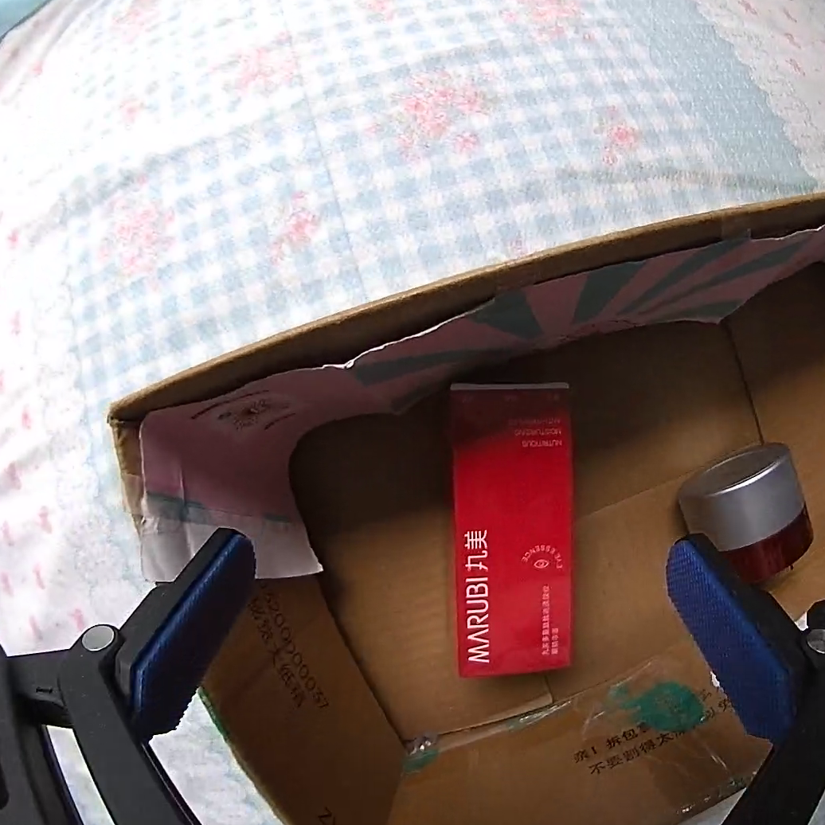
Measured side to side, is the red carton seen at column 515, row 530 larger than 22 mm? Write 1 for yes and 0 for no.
1

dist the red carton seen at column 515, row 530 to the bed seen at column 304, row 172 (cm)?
Roughly 18.6 cm in a straight line.

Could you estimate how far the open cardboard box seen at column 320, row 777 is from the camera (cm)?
The open cardboard box seen at column 320, row 777 sits about 11.7 cm away.

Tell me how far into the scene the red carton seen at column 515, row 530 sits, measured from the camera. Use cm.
Estimated at 15.7 cm.

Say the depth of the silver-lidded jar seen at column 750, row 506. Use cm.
Around 15.8 cm.

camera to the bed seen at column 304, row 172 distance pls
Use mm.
Approximately 209 mm.

